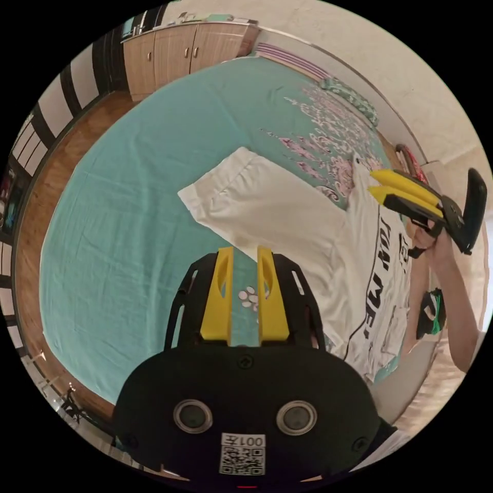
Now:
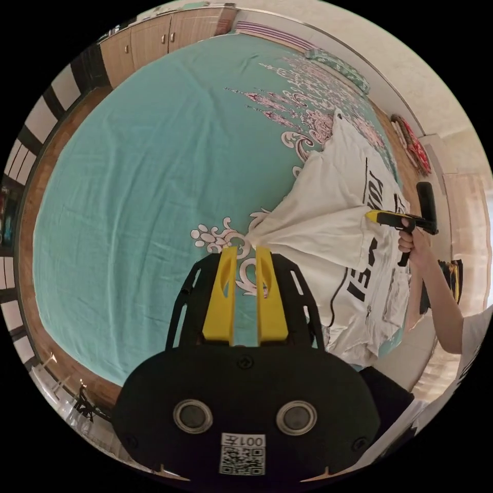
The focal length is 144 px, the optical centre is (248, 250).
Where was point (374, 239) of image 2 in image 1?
[381, 283]
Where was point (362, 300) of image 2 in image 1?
[367, 337]
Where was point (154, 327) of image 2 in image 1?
hidden
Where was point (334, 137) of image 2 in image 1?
[355, 188]
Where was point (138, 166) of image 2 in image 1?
[177, 213]
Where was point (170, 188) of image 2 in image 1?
[215, 246]
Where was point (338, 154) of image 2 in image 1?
[357, 207]
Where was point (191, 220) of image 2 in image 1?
[238, 281]
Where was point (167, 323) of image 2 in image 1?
hidden
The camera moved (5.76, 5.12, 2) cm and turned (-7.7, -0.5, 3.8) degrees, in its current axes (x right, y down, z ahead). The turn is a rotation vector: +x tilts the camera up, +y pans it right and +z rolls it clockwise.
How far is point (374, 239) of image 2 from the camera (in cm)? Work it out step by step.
Same point in image 1: (381, 283)
Lens distortion: too large to triangulate
Estimated depth ≈ 24.9 cm
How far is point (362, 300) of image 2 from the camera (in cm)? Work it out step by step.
Same point in image 1: (367, 337)
Lens distortion: too large to triangulate
Estimated depth ≈ 23.0 cm
